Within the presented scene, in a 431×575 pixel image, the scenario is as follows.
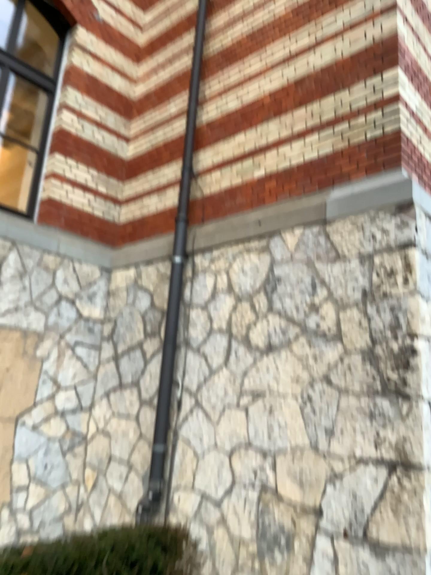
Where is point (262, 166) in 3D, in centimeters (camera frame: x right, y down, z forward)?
(41, -98, 413)

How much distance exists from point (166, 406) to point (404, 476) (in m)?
2.04

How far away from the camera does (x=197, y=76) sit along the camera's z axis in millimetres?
4832

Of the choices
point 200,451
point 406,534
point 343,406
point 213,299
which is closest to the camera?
point 406,534

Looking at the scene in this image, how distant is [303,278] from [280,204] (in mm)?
704

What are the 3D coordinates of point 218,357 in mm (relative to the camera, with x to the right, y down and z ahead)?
(25, 604, 3848)

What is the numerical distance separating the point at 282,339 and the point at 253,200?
129 cm

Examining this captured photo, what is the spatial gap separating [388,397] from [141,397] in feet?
7.78

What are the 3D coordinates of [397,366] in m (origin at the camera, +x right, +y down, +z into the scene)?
(1.08, 0.50, 2.85)

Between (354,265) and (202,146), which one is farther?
(202,146)

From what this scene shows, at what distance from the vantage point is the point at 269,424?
337cm

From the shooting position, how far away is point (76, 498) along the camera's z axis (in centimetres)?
432

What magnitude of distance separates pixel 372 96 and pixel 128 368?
3.18m

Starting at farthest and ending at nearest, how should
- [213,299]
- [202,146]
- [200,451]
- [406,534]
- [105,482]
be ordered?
[202,146] → [105,482] → [213,299] → [200,451] → [406,534]

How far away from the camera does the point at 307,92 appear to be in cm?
398

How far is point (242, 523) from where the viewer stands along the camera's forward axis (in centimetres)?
329

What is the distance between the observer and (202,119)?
4.80m

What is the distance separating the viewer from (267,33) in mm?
4445

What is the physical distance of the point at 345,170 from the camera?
11.6ft

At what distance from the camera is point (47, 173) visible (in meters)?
4.93

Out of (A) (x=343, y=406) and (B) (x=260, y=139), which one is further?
(B) (x=260, y=139)

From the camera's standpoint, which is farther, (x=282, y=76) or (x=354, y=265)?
(x=282, y=76)

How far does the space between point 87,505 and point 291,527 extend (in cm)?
199
